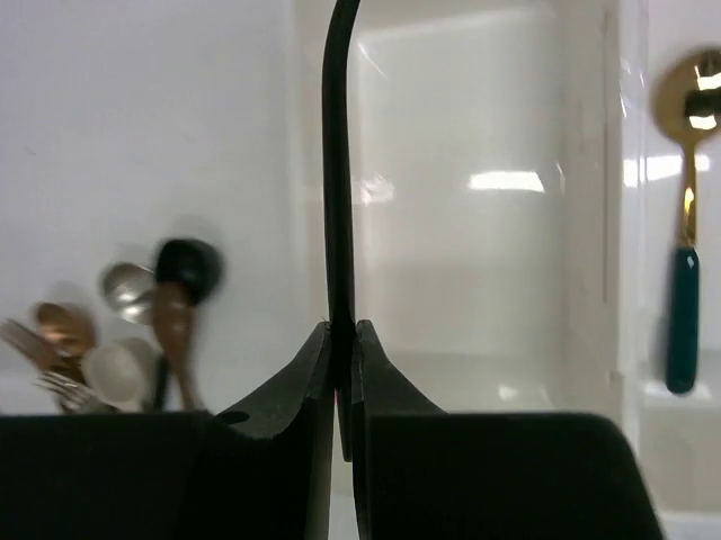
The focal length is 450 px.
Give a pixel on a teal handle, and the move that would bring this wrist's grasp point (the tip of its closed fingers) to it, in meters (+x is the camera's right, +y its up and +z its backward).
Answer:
(684, 321), offset (0.178, -0.007, -0.088)

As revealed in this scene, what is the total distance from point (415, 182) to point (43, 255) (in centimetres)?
30.0

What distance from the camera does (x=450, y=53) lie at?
0.860 ft

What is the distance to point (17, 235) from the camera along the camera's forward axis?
1.167 feet

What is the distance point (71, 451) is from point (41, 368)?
407mm

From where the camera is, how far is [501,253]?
265 mm

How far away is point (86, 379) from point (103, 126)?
7.56 inches

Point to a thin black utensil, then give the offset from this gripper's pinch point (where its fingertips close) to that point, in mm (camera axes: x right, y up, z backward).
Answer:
(339, 169), offset (-2, 49, 20)

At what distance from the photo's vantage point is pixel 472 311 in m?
0.27

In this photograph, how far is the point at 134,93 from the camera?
1.049ft

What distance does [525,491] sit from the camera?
30 millimetres

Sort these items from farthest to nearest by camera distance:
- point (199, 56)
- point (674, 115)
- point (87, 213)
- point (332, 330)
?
point (87, 213) → point (199, 56) → point (674, 115) → point (332, 330)

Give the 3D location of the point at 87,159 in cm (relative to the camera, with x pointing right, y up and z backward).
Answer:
(-20.8, 8.6, -33.3)

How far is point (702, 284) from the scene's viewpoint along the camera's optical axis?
24.1 cm

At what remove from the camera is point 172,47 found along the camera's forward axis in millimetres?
310

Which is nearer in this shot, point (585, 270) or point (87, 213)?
point (585, 270)

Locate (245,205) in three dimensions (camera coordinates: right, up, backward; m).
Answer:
(-0.081, 0.047, -0.306)

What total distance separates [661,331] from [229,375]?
0.911ft

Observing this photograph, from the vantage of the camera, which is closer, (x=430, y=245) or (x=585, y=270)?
(x=585, y=270)
